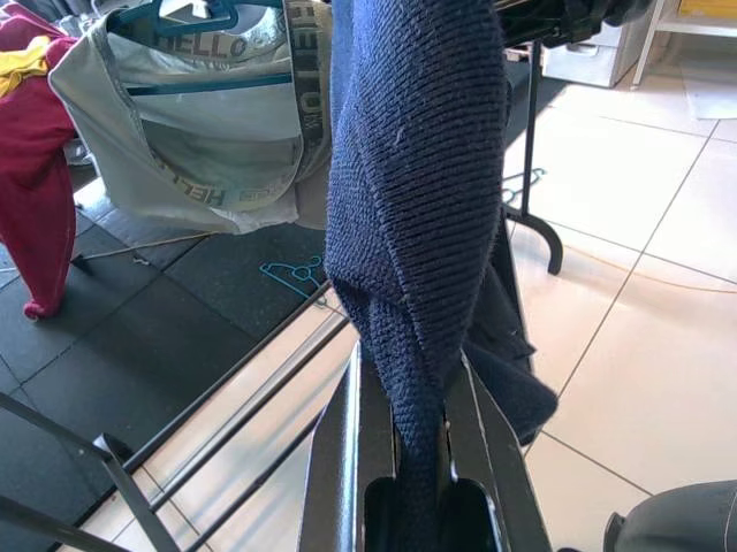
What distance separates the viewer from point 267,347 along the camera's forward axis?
118.6cm

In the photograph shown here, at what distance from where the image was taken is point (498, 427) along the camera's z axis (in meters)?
0.071

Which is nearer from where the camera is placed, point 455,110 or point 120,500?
point 455,110

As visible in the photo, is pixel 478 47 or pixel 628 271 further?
pixel 628 271

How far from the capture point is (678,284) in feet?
3.645

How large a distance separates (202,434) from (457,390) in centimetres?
110.9

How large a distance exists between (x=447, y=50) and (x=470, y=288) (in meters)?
0.035

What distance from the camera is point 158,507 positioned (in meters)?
0.926

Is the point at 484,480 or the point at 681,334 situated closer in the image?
the point at 484,480

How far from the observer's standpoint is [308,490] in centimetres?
6.6

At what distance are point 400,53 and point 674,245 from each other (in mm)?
1350

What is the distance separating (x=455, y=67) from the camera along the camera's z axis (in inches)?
2.61

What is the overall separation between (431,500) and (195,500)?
41.23 inches

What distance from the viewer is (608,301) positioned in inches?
44.11

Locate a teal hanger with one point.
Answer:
[184,13]

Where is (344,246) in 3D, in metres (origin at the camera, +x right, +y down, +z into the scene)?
(-0.005, -0.005, 0.080)

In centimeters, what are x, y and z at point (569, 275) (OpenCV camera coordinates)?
(50.5, 0.6, 119.3)

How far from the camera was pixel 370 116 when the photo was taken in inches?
2.89
